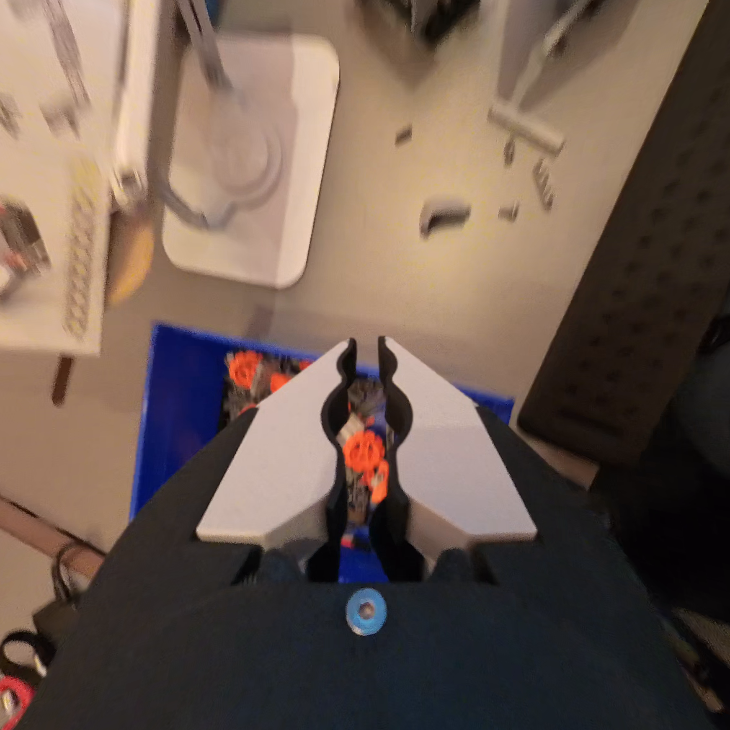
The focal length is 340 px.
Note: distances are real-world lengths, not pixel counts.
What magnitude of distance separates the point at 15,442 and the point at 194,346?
0.346 metres

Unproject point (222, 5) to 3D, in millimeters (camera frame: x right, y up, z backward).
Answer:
(-142, 357, -352)

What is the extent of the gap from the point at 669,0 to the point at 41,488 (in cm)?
81.9

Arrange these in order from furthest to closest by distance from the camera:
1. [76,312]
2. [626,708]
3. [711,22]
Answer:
1. [711,22]
2. [76,312]
3. [626,708]

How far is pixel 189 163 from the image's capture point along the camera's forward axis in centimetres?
36.5

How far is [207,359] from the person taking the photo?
335mm

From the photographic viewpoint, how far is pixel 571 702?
3.9 centimetres

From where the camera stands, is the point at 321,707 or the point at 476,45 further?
the point at 476,45

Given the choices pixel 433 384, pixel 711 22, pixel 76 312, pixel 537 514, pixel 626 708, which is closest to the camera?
pixel 626 708

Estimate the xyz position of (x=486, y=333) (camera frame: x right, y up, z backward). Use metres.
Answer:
(0.115, 0.029, -0.319)

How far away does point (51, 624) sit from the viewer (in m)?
0.372

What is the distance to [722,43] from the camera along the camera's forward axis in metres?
0.255

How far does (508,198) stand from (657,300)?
15.0 cm

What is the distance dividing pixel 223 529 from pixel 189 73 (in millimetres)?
468

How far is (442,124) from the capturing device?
0.317 metres

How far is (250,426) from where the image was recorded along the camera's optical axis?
0.088 metres

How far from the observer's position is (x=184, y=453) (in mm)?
330

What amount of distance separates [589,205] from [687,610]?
37.4 centimetres

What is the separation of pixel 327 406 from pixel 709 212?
13.68 inches

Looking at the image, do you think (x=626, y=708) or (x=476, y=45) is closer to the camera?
(x=626, y=708)

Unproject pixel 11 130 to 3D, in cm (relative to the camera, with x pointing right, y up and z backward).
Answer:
(-16.0, 10.6, -15.9)

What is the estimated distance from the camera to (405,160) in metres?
0.325

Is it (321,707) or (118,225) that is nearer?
(321,707)
